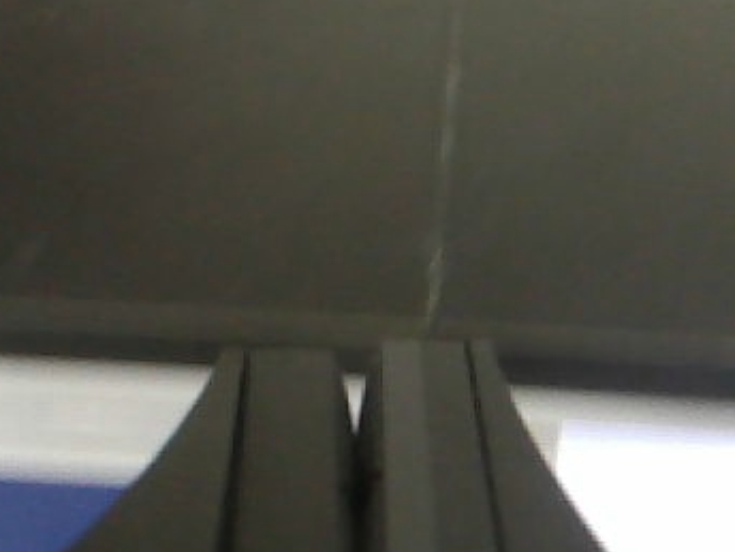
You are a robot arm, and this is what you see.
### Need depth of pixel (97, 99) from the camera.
It's roughly 41.9cm from the lens.

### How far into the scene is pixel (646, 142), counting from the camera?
Depth: 38.0cm.

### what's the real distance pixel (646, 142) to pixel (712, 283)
It's about 7.2cm.

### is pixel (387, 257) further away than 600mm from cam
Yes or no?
no

